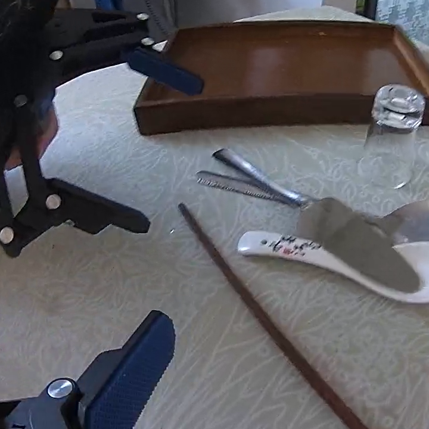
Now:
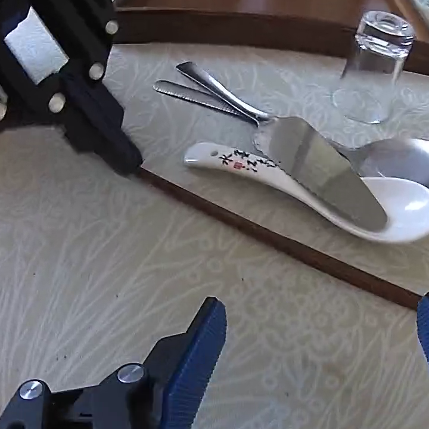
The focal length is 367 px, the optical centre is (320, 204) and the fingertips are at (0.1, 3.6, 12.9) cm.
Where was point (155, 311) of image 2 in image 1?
[235, 384]
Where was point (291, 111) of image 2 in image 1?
[324, 190]
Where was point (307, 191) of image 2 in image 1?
[349, 266]
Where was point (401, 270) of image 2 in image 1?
out of view
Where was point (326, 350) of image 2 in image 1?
[381, 396]
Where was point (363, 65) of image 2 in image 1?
[381, 131]
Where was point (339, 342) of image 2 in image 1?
[390, 389]
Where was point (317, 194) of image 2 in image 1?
[358, 267]
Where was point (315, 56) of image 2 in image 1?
[335, 126]
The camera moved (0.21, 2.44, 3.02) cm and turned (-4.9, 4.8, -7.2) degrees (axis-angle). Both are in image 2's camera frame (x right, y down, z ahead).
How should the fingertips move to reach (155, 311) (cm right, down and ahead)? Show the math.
Match in image 1: (235, 384)
Lens distortion: too large to triangulate
Estimated depth ~ 13.6 cm
Right of the camera ~ -6.8 cm
Down from the camera ~ 4.5 cm
Offset = (right, down, depth) - fingertips = (-6.8, 4.5, 13.6) - (0.1, 3.6, 12.9) = (-6.9, 0.9, 0.7) cm
Between the fingers? no
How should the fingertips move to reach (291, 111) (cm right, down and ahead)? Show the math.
Match in image 1: (324, 190)
Lens distortion: small
With the camera's turn undone = (324, 190) rotated by (4.9, -4.8, 7.2) degrees = (297, 157)
Parallax in y = 157 - 111 = 46 px
Pixels from centre = 157 - 204 = -47 px
Depth = (focal length * move down - pixels from centre * move ahead) / parallax = (367 * 2.44 - (-47) * 3.02) / 46 = (895.48 - (-141.94)) / 46 = 1037.42 / 46 = 22.6 cm
Right of the camera = (x - centre x) * depth / focal length = (291 - 320) * 22.6 / 367 = -1.8 cm
Down from the camera = (y - centre y) * depth / focal length = (111 - 204) * 22.6 / 367 = -5.7 cm
Offset = (right, down, depth) - fingertips = (-1.8, -5.7, 22.6) - (0.1, 3.6, 12.9) = (-1.9, -9.3, 9.7) cm
Between the fingers? no
